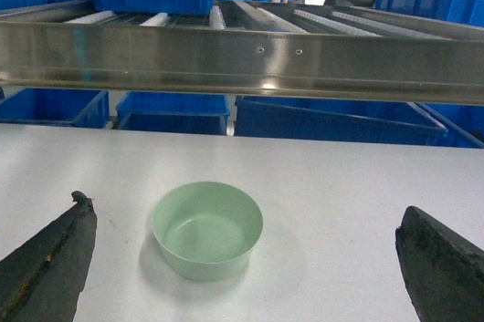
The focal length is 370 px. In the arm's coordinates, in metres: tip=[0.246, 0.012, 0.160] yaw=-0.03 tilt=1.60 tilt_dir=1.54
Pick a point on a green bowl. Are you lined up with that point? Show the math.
Green bowl: at (209, 230)
Where the gripper would land if lowered straight down: below the picture
Gap right in the picture ≈ -0.014 m
Gap up in the picture ≈ 0.249 m
Picture right, in the arm's axes = (cos(yaw), sin(yaw)) = (cos(-0.03), sin(-0.03)) = (1.000, -0.030)
Picture up, in the arm's axes = (-sin(yaw), cos(yaw)) = (0.030, 1.000)
Move = gap right · picture right + gap up · picture up = -0.014 · (1.000, -0.030) + 0.249 · (0.030, 1.000) = (-0.007, 0.249) m
Goal = tip + move = (0.246, 0.012) + (-0.007, 0.249) = (0.239, 0.261) m
Length of the move = √((-0.007)² + 0.249²) = 0.249 m
Lined up (within 0.02 m)? 0.249 ≥ 0.02, so no
